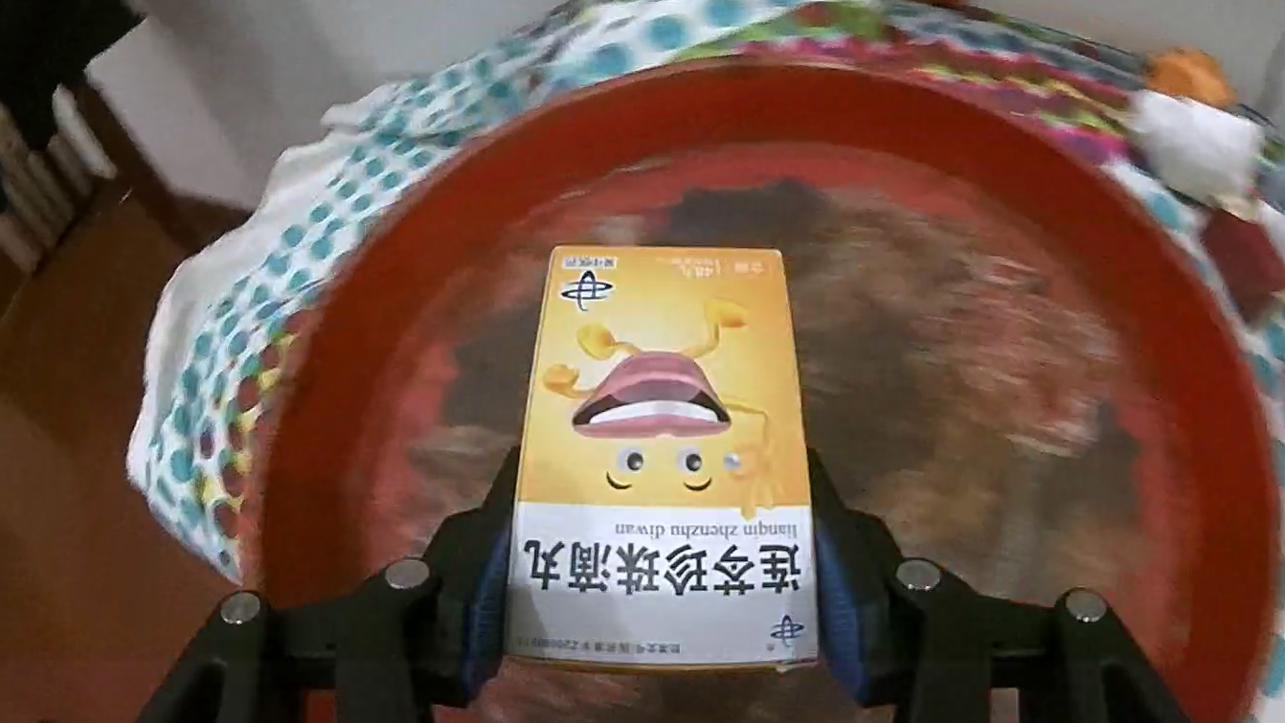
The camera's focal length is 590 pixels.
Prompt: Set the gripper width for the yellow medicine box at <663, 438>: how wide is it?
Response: 5.1cm

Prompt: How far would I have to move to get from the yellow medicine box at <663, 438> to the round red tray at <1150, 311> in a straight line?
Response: 19.8cm

